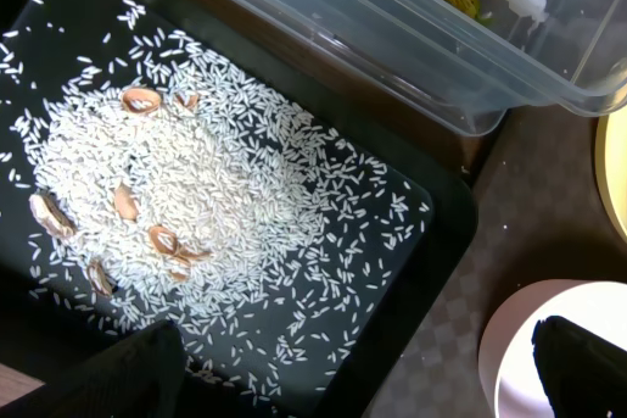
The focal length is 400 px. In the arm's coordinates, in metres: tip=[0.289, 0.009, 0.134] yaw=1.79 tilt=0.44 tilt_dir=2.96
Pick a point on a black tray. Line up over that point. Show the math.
Black tray: at (395, 321)
Spot straight below the gripper: (312, 243)
Error right in the picture ≈ 0.048 m
Error up in the picture ≈ -0.046 m
Picture right, in the arm's axes = (cos(yaw), sin(yaw)) = (cos(1.79), sin(1.79)) = (-0.217, 0.976)
Picture up, in the arm's axes = (-sin(yaw), cos(yaw)) = (-0.976, -0.217)
Move = error right × picture right + error up × picture up = 0.048 × (-0.217, 0.976) + (-0.046) × (-0.976, -0.217) = (0.034, 0.057) m
Goal = tip + move = (0.289, 0.009) + (0.034, 0.057) = (0.323, 0.066) m
Length of the move = √(0.034² + 0.057²) = 0.066 m
Already lined up (within 0.02 m)? 0.066 ≥ 0.02, so no
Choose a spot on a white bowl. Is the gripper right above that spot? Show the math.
White bowl: at (609, 307)
Spot straight below the gripper: (312, 243)
Error right in the picture ≈ 0.167 m
Error up in the picture ≈ -0.034 m
Picture right, in the arm's axes = (cos(yaw), sin(yaw)) = (cos(1.79), sin(1.79)) = (-0.217, 0.976)
Picture up, in the arm's axes = (-sin(yaw), cos(yaw)) = (-0.976, -0.217)
Move = error right × picture right + error up × picture up = 0.167 × (-0.217, 0.976) + (-0.034) × (-0.976, -0.217) = (-0.003, 0.170) m
Goal = tip + move = (0.289, 0.009) + (-0.003, 0.170) = (0.286, 0.179) m
Length of the move = √((-0.003)² + 0.170²) = 0.170 m
Lined up (within 0.02 m)? 0.170 ≥ 0.02, so no
